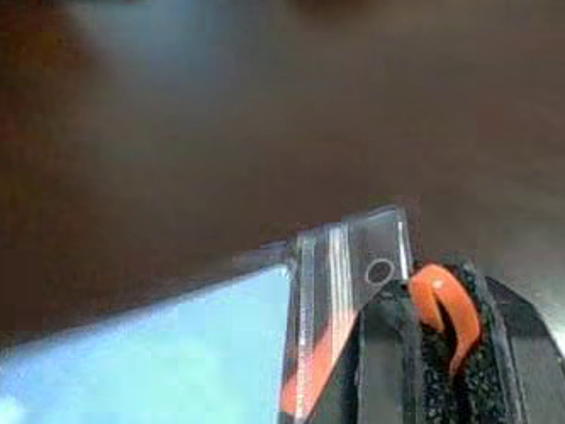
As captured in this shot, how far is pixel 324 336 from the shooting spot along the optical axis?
12.4cm

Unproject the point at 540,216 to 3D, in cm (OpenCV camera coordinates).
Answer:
(5.7, 0.1, 14.8)

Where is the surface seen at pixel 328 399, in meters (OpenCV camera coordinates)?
(0.005, 0.021, 0.077)

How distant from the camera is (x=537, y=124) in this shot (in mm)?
175

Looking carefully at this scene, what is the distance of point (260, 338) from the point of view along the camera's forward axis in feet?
0.42

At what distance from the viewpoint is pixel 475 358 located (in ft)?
0.26

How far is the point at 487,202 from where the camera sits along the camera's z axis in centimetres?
15.6

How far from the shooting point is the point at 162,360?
0.13 meters

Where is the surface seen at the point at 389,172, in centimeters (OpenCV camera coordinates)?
(2.8, -1.0, 17.6)

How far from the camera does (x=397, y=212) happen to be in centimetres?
15.8

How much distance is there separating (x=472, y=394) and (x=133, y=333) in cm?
8.4

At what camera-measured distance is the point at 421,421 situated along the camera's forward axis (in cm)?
7.1

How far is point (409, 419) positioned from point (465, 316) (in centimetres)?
1.8

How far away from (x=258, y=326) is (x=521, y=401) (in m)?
0.07

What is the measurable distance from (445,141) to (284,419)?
0.314 feet

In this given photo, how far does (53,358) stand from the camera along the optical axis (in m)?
0.14
